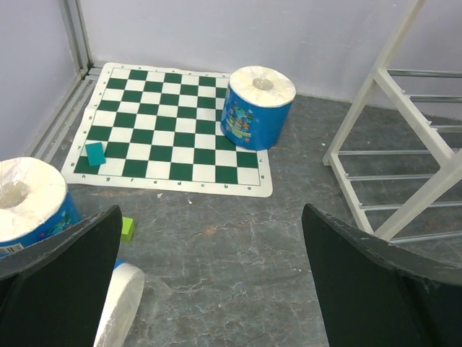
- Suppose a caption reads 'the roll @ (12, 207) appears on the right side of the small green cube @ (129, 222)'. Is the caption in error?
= yes
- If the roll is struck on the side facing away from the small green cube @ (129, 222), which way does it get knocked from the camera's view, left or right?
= right
